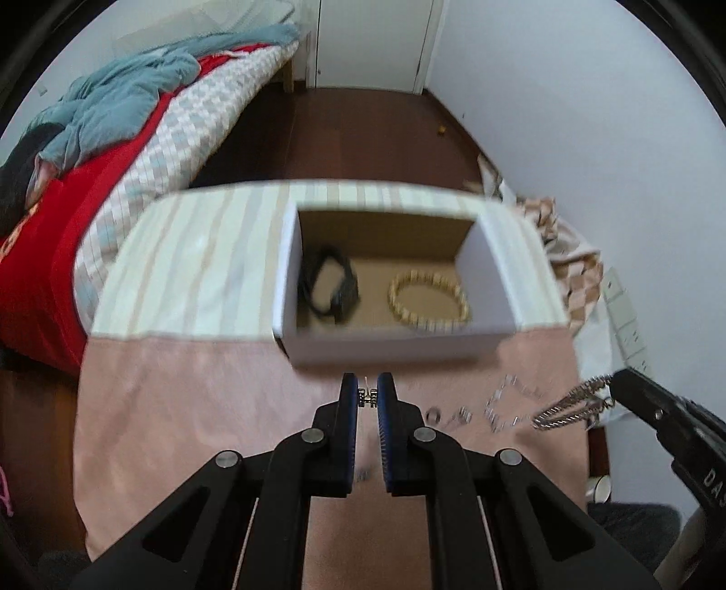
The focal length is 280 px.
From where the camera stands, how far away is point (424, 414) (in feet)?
0.720

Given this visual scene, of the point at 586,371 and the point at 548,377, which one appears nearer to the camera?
the point at 548,377

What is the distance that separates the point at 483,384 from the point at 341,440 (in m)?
0.199

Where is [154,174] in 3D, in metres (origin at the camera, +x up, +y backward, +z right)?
(0.223, -0.327, -0.353)

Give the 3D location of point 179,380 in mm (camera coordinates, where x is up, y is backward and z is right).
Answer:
(-65, -204, -168)

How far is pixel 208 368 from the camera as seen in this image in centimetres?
21.4

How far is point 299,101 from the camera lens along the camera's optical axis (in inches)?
57.23

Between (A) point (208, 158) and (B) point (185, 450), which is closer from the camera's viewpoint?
(B) point (185, 450)

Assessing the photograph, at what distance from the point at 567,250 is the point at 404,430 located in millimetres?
786

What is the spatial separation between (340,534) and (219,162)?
4.556 feet

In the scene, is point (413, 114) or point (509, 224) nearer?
point (509, 224)

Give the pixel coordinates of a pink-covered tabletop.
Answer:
(190,408)

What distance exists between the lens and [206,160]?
45.6 centimetres

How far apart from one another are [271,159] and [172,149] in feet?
2.627

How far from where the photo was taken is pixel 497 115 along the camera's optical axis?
100.6cm

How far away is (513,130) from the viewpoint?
0.923m

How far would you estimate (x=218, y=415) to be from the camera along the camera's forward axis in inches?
7.76

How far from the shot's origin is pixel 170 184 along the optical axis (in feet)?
1.167
